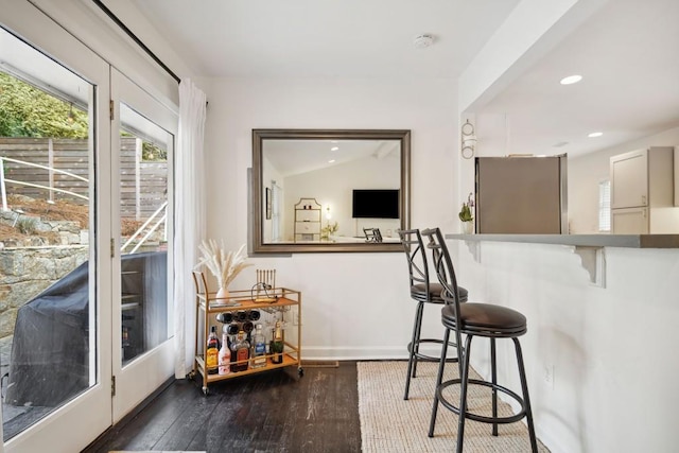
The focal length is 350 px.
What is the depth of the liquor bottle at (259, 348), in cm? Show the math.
Endpoints: (259, 323), (258, 368)
Real size ≈ 33.3 cm
Size in the image = √((259 − 258)² + (368 − 323)²) = 45 px
Depth = focal length × real size ÷ size in the image = 350 × 33.3 ÷ 45 = 259.0 cm
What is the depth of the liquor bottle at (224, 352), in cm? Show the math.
Endpoints: (224, 333), (223, 375)
Real size ≈ 29.4 cm
Size in the image = √((224 − 223)² + (375 − 333)²) = 42 px
Depth = focal length × real size ÷ size in the image = 350 × 29.4 ÷ 42 = 245.0 cm
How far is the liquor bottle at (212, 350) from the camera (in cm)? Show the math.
Endpoints: (214, 326), (210, 374)
Real size ≈ 33.6 cm
Size in the image = √((214 − 210)² + (374 − 326)²) = 48 px
Depth = focal length × real size ÷ size in the image = 350 × 33.6 ÷ 48 = 245.0 cm
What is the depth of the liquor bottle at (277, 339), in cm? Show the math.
Endpoints: (276, 321), (276, 364)
Real size ≈ 32.7 cm
Size in the image = 364 − 321 = 43 px
Depth = focal length × real size ÷ size in the image = 350 × 32.7 ÷ 43 = 266.2 cm
